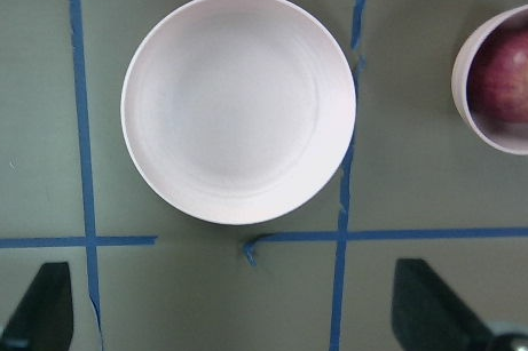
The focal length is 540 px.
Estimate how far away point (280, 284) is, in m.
0.523
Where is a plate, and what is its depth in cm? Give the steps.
Location: (238, 105)
Opposite edges: (120, 108), (355, 108)
Size in the image = 355 - 120 = 235 px
Actual size ≈ 19.7 cm
Distance = focal length * actual size / size in the image = 540 * 19.7 / 235 = 45.3 cm
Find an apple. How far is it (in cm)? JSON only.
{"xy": [515, 78], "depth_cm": 41.5}
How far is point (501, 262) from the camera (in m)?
0.526
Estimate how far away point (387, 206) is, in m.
0.505
